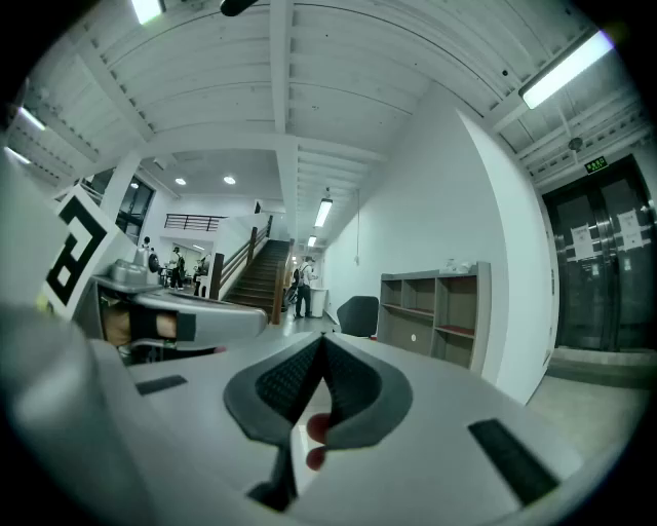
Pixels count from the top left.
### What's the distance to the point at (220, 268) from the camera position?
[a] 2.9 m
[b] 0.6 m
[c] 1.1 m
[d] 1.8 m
a

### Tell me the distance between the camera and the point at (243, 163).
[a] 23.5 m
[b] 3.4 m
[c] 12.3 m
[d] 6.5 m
b

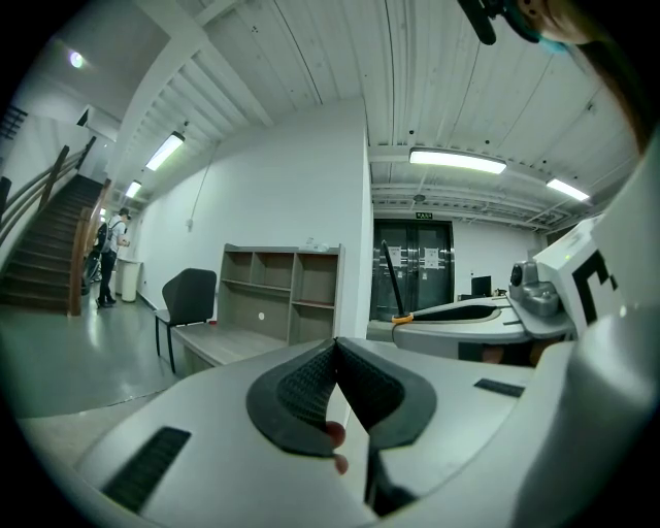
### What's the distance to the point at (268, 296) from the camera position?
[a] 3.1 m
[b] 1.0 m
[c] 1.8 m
b

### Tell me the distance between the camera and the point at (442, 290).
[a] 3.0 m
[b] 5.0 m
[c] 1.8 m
a

